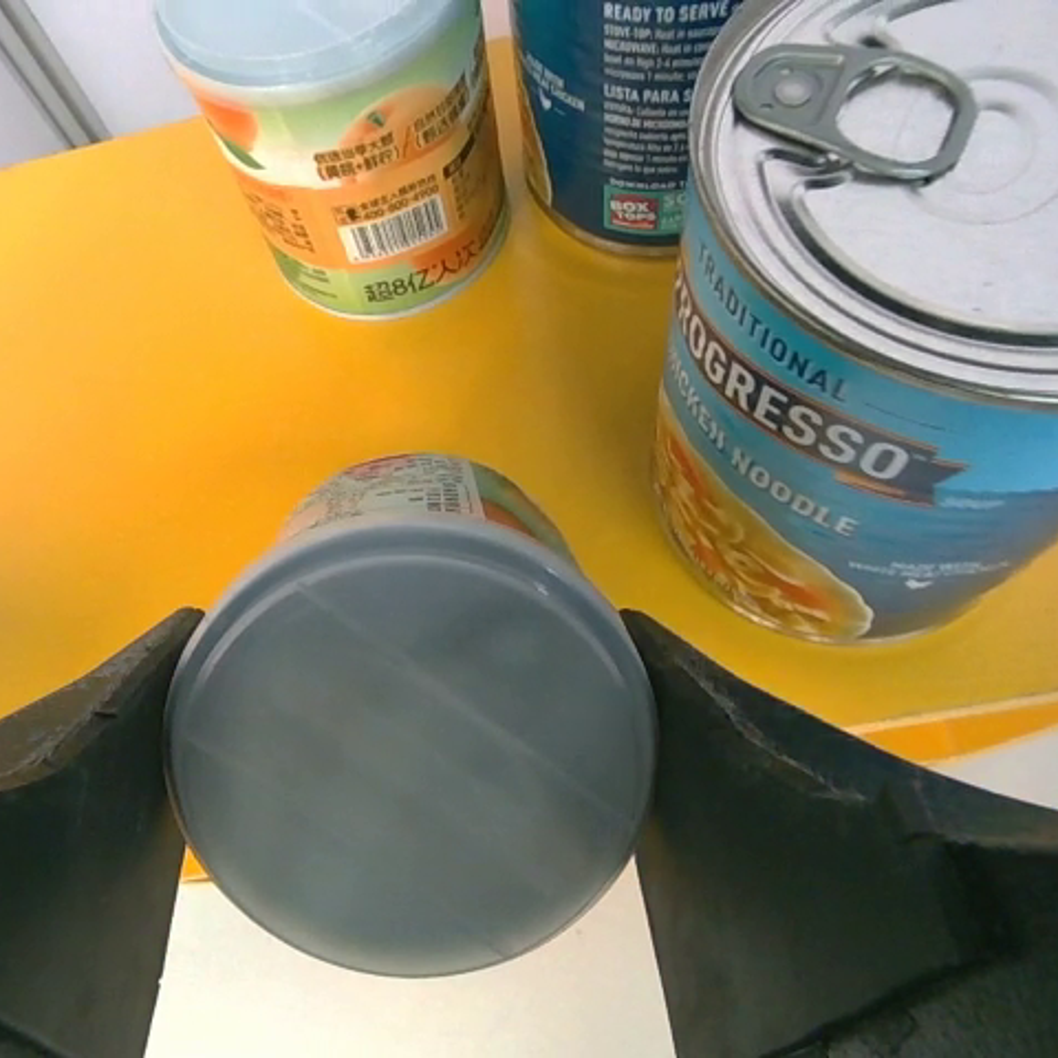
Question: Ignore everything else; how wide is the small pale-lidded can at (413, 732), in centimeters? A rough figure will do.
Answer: 7 cm.

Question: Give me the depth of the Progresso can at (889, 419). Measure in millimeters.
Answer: 111 mm.

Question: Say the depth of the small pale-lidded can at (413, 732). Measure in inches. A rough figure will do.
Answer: 4 in.

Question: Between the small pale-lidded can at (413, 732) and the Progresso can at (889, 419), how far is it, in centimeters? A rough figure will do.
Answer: 7 cm.

